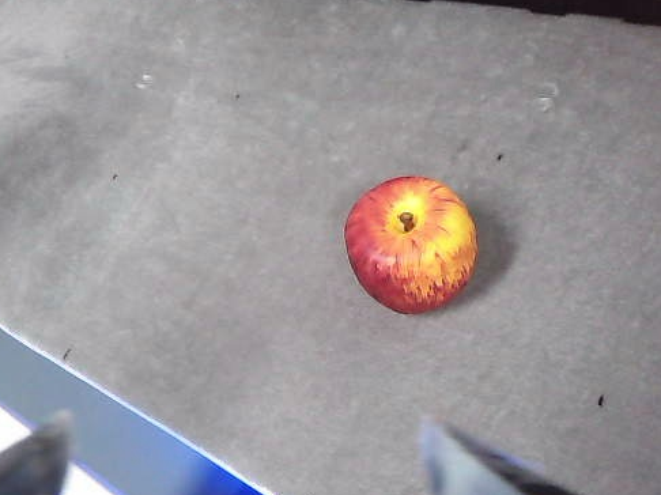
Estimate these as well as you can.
Check whether the width of the apple is under 0.031m. Return a boolean.
Answer:
false
What's the depth of the apple in this frame? [m]
Answer:
0.329m
